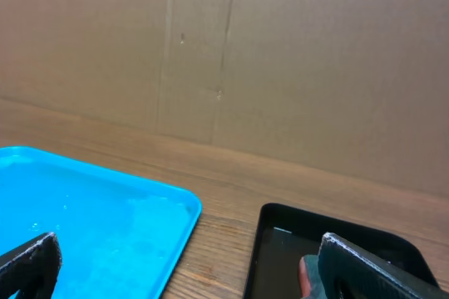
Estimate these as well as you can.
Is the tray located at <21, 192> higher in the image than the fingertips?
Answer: yes
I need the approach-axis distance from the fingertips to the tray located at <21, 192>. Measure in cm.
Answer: about 27.7 centimetres
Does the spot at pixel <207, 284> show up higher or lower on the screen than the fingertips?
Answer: lower
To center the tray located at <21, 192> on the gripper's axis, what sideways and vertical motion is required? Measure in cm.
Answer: 26.1 centimetres left; 16.4 centimetres down
